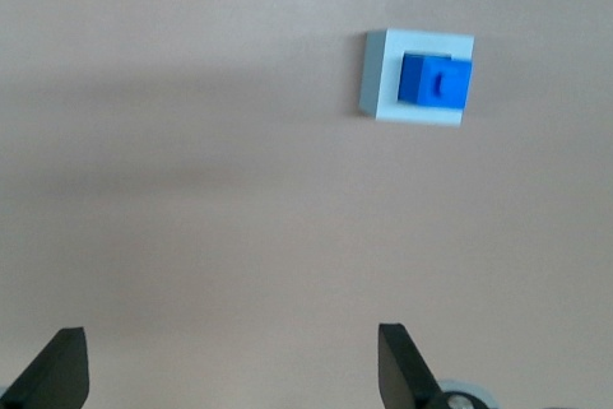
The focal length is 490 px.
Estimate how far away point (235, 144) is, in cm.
58.6
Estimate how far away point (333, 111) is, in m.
0.584
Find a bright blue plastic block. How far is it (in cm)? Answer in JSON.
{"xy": [433, 79], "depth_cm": 45.0}
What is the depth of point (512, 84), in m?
0.588
